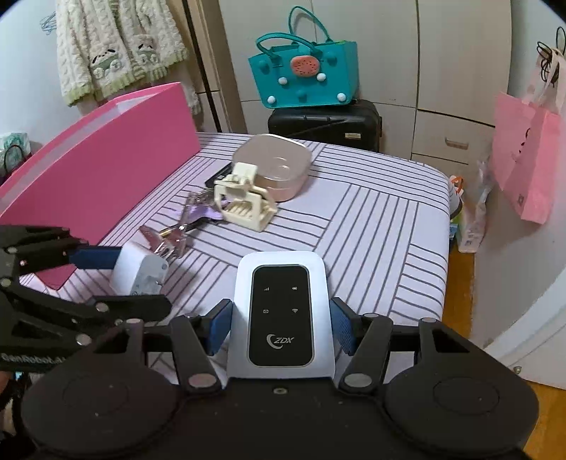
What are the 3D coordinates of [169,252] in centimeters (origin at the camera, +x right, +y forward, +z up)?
(-9.6, 21.5, -0.5)

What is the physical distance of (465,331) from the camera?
72.8cm

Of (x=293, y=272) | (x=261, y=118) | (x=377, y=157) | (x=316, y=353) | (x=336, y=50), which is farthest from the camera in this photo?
(x=261, y=118)

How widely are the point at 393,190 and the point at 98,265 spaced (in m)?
0.272

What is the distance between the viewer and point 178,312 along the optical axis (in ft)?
0.598

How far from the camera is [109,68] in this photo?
2.222 ft

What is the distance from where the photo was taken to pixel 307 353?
0.412 feet

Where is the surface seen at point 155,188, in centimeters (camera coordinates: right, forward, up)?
(-15.9, 30.9, 7.4)

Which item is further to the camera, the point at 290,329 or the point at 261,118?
the point at 261,118

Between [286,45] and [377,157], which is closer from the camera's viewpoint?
[377,157]

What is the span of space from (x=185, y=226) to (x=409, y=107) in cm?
89.7

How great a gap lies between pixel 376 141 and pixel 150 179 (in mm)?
674

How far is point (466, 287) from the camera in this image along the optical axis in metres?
0.834

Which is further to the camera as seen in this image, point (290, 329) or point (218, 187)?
point (218, 187)

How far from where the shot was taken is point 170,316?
18.1cm

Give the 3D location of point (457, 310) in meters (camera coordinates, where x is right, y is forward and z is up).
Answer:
(0.652, 0.787, -0.238)

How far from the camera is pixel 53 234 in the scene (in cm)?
14.4

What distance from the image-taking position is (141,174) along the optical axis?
28.3cm

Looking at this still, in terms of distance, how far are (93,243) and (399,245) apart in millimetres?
313

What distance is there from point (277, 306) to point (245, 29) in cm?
102.2

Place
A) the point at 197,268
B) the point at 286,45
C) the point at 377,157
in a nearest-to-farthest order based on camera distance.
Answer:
the point at 197,268 → the point at 377,157 → the point at 286,45

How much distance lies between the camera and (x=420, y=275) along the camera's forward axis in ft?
0.576

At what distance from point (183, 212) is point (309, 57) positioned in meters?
0.647
